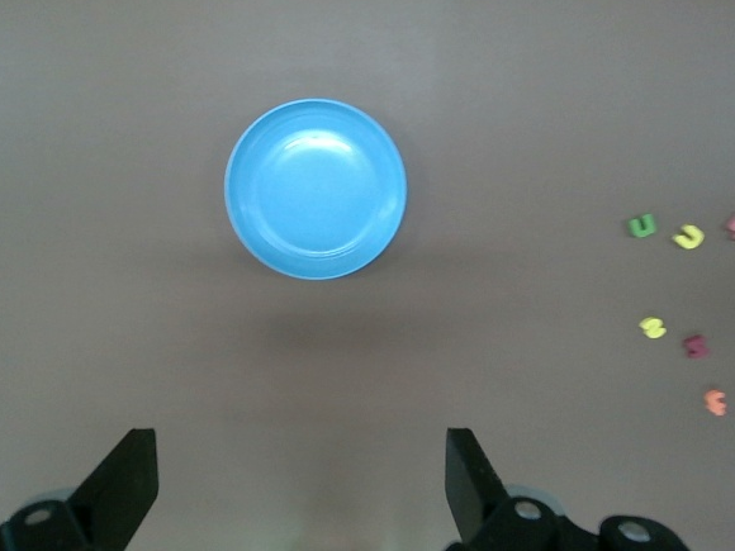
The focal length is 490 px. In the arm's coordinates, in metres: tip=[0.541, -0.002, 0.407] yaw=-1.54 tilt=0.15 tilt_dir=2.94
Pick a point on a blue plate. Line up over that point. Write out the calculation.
Blue plate: pixel (317, 190)
Going straight down, the gripper lands at: (337, 222)
Error right in the image ≈ -0.022 m
Error up in the image ≈ 0.036 m
Image right, in the arm's axes = (cos(yaw), sin(yaw)) = (cos(-1.54), sin(-1.54)) = (0.031, -1.000)
Image up, in the arm's axes = (-sin(yaw), cos(yaw)) = (1.000, 0.031)
Move = error right · image right + error up · image up = -0.022 · (0.031, -1.000) + 0.036 · (1.000, 0.031) = (0.035, 0.023) m
Target = tip + move = (0.541, -0.002) + (0.035, 0.023) = (0.576, 0.021) m
Distance to move = √(0.035² + 0.023²) = 0.042 m
Lined up to begin with (within 0.02 m)? 0.042 ≥ 0.02, so no
